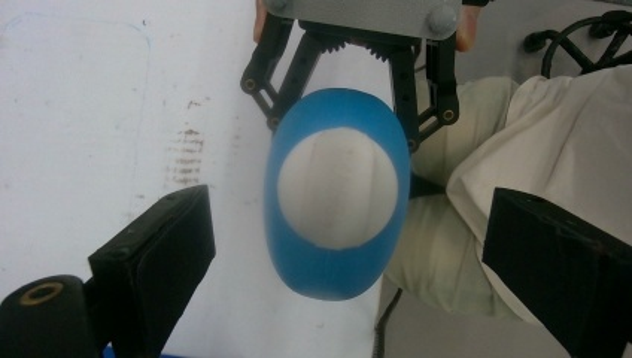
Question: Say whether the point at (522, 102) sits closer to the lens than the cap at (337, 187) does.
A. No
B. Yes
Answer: A

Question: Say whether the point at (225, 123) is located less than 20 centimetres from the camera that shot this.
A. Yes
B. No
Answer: B

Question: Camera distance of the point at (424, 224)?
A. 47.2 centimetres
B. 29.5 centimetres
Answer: A

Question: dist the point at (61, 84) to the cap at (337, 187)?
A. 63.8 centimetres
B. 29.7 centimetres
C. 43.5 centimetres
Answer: C

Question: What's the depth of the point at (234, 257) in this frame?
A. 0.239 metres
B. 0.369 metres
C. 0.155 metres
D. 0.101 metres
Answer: B

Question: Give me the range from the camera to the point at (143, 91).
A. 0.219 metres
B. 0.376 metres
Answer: B

